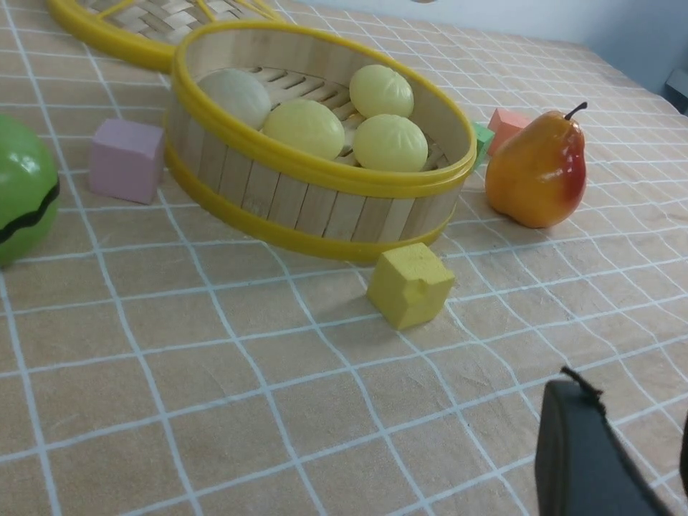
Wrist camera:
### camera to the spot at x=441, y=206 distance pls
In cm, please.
Roughly 43.9 cm from the viewpoint.

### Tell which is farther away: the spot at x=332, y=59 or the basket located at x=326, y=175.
The spot at x=332, y=59 is further.

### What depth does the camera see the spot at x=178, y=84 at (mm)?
The depth is 411 mm.

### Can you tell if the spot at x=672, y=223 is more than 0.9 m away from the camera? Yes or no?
no

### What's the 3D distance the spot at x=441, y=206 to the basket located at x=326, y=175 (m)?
Looks like 0.096 m.

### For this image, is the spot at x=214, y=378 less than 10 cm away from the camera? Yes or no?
no

